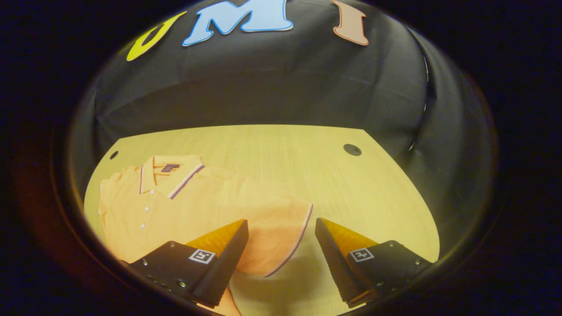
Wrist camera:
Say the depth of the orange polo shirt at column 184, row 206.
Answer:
Looks like 6.9 in.
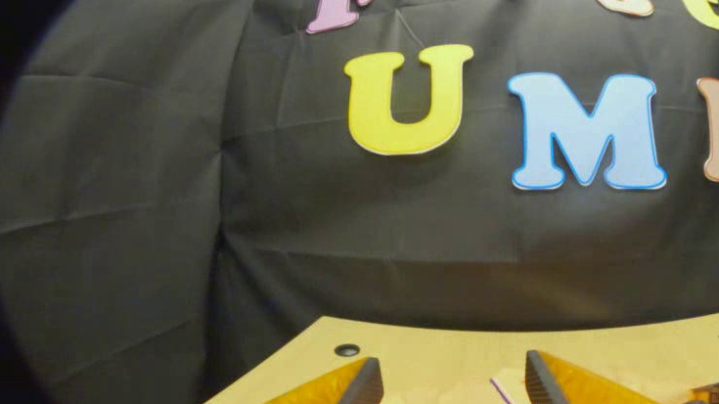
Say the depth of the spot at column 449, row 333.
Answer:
Looks like 25.7 in.
